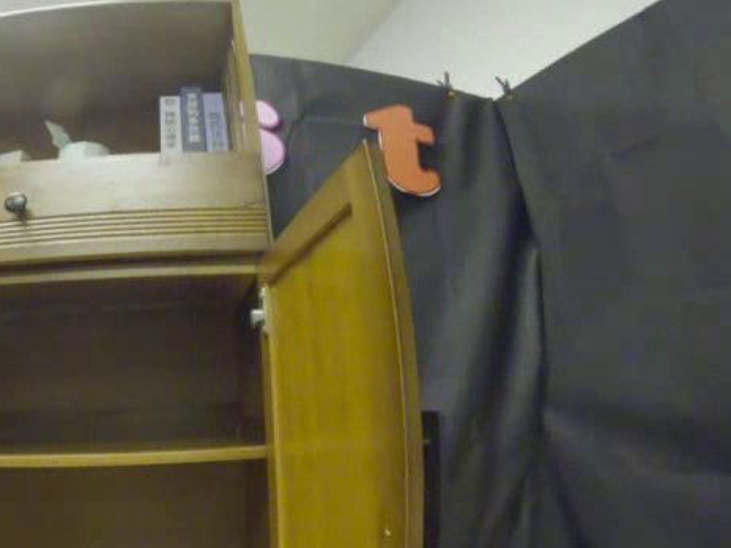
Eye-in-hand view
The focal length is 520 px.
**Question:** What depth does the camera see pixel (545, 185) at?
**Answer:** 1279mm

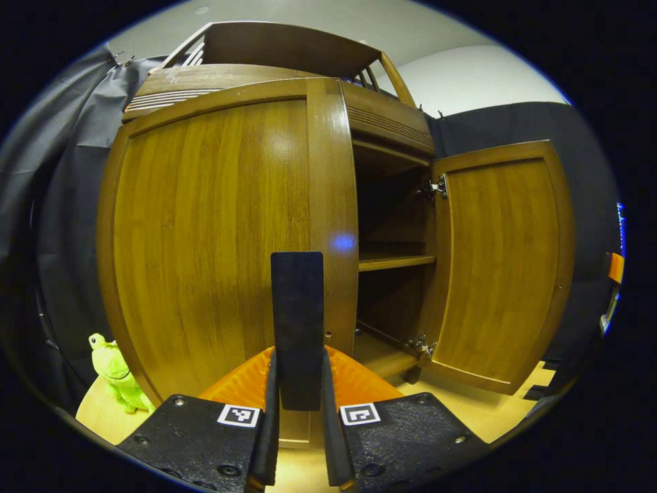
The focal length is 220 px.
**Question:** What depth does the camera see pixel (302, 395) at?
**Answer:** 88mm

